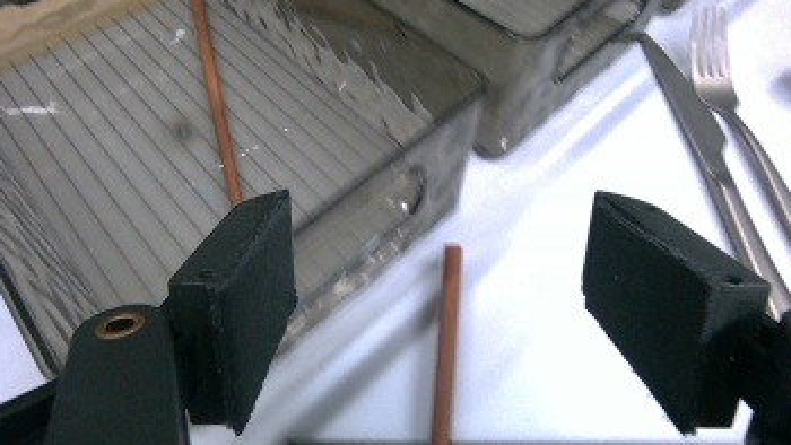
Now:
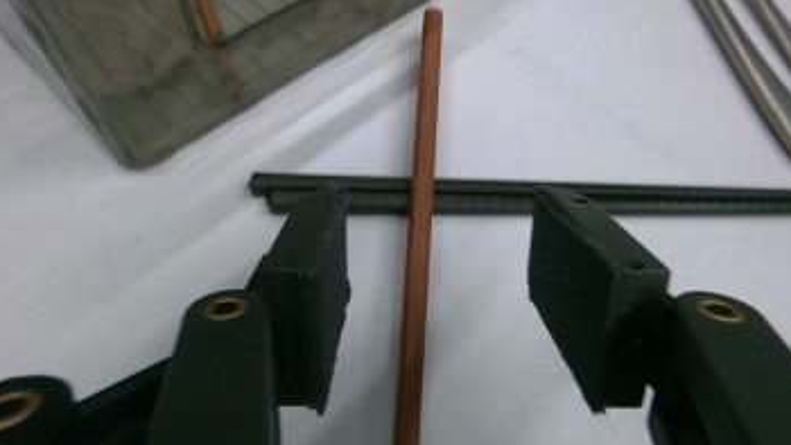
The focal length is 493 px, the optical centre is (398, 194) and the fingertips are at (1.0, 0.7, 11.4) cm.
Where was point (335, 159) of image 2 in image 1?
[360, 415]
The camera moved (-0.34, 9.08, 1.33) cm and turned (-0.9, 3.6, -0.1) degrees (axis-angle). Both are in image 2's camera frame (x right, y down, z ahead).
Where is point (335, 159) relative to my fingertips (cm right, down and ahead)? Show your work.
In image 1: (360, 415)
Lens distortion: small
With the camera's turn undone = (360, 415) rotated by (0.9, -3.6, 0.1) degrees = (329, 407)
Shift in y = 407 - 159 = 248 px
Pixels from centre = 407 - 194 = 213 px
Depth = (focal length × move down - pixels from centre × move ahead) / shift = (493 × 9.08 - 213 × 1.33) / 248 = (4476.44 - 283.29) / 248 = 4193.15 / 248 = 16.9 cm
Right of the camera = (x - centre x) × depth / focal length = (335 - 398) × 16.9 / 493 = -2.2 cm
Down from the camera = (y - centre y) × depth / focal length = (159 - 194) × 16.9 / 493 = -1.2 cm
From the fingertips = (right, down, depth) - fingertips = (-2.2, -1.2, 16.9) - (1.0, 0.7, 11.4) = (-3.2, -1.9, 5.5) cm
Would closing now pinch that exact spot? no
